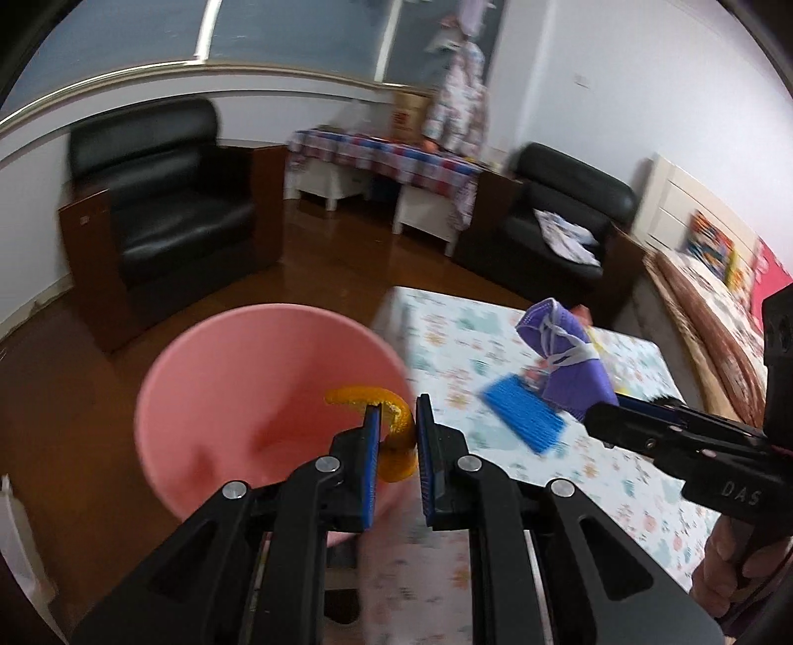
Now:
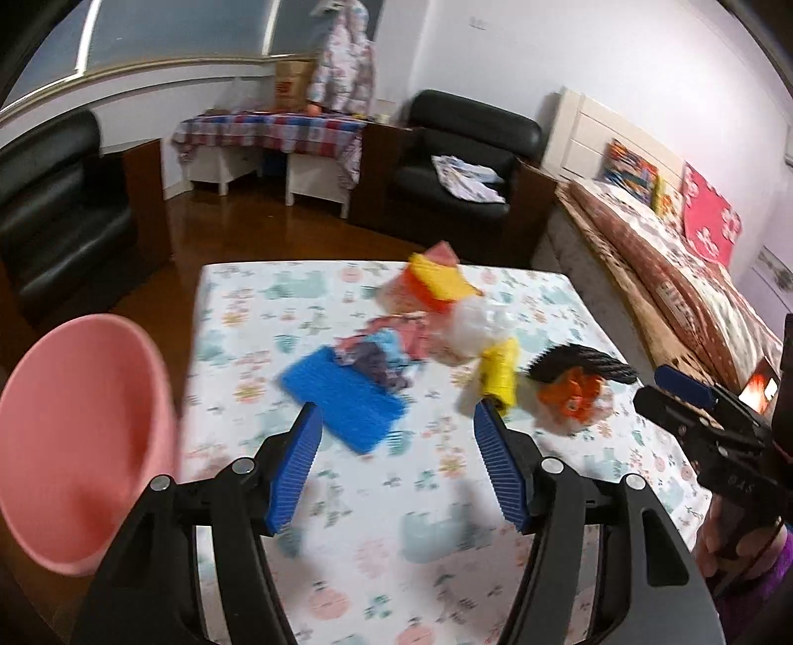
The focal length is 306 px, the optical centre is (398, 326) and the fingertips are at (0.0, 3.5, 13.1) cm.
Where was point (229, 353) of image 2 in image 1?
[436, 366]
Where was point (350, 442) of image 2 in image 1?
[532, 445]
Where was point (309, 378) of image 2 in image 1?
[505, 396]
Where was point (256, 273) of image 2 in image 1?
[446, 305]
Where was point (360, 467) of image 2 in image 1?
[538, 464]
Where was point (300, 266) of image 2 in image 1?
[478, 306]
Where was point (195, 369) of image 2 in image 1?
[413, 375]
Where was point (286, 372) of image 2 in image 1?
[486, 389]
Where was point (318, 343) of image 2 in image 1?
[505, 371]
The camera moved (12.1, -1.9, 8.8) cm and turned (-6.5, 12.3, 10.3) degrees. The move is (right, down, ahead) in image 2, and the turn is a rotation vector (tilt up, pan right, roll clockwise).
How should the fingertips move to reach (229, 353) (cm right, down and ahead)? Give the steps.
Match in image 1: (436, 366)
Lens distortion: too large to triangulate
Estimated depth ≈ 23.3 cm
Right of the camera ≈ -14.4 cm
Down from the camera ≈ 2.2 cm
Offset = (right, down, depth) − fingertips = (-14.4, 2.2, 23.3) − (0.0, 3.5, 13.1) = (-14.4, -1.3, 10.2) cm
Would closing now pinch that exact spot? no
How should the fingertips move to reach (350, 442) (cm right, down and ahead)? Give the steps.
Match in image 1: (532, 445)
Lens distortion: too large to triangulate
Estimated depth ≈ 20.3 cm
Right of the camera ≈ -3.3 cm
Down from the camera ≈ 8.1 cm
Offset = (right, down, depth) − fingertips = (-3.3, 8.1, 20.3) − (0.0, 3.5, 13.1) = (-3.3, 4.6, 7.2) cm
Would closing now pinch that exact spot? no
